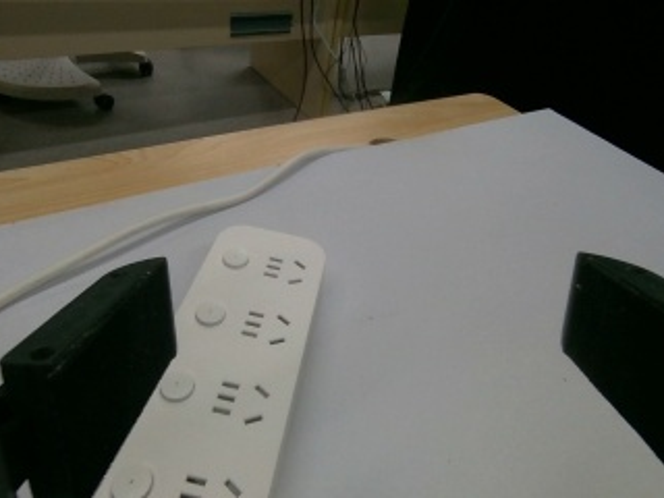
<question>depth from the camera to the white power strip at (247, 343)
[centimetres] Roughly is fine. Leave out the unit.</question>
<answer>22</answer>
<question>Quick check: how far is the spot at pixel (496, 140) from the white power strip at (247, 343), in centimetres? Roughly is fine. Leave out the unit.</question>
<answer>39</answer>
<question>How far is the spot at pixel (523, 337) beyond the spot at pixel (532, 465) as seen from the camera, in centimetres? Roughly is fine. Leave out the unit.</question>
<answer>6</answer>
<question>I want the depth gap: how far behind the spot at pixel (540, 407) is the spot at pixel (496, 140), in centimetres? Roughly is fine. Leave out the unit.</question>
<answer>24</answer>
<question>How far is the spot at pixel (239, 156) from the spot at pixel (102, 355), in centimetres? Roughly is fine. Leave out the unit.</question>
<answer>38</answer>
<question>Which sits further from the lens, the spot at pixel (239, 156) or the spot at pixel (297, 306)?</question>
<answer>spot at pixel (239, 156)</answer>
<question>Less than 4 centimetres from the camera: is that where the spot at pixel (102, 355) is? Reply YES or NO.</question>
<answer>NO.</answer>
